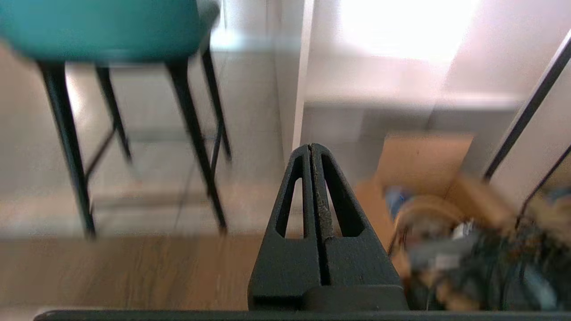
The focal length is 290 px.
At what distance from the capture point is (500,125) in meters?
0.78

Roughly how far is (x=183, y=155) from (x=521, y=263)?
1.13 metres

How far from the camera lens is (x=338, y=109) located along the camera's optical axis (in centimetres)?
106.6

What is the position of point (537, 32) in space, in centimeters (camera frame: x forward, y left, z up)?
(66.4, -58.2, 30.0)

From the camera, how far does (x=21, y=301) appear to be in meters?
0.72

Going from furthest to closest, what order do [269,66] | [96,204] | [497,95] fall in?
[269,66] → [96,204] → [497,95]

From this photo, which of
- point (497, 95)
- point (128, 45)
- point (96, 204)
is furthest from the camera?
point (96, 204)

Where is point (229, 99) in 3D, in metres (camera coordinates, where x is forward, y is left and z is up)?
(1.648, 0.328, 0.359)

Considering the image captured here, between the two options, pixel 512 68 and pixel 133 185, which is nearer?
pixel 512 68

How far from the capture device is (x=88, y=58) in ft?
1.79

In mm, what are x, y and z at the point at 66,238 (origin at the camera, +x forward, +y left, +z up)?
(870, 674, -235)

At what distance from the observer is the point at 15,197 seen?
985 millimetres

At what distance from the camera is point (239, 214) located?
980mm

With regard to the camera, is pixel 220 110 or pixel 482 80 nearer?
pixel 482 80

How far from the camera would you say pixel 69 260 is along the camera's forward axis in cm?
81.6

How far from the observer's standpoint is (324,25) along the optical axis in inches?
34.68

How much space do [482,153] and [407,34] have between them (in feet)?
1.40

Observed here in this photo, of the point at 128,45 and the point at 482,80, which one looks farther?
the point at 482,80

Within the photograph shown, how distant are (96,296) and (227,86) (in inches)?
52.12

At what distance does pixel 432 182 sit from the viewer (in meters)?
0.83

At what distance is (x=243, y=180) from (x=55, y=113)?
0.61m

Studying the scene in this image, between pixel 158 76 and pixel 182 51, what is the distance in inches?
56.29

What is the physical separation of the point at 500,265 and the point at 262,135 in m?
1.05
